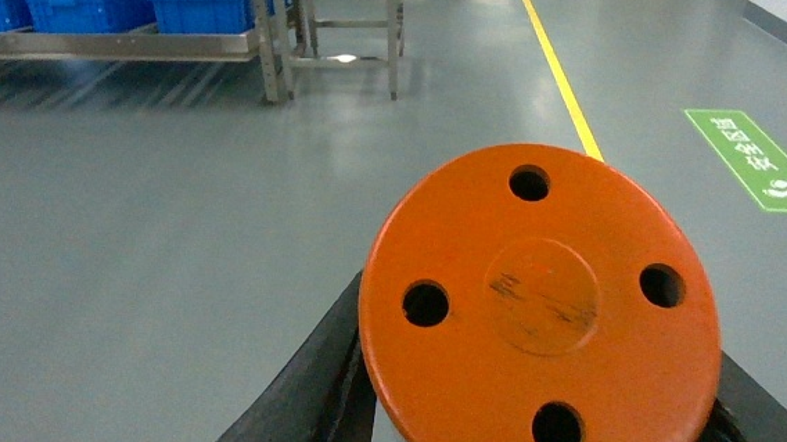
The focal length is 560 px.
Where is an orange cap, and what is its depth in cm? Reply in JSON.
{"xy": [539, 324], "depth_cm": 6.6}
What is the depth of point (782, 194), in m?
1.90
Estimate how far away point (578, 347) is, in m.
0.07
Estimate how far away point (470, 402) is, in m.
0.06
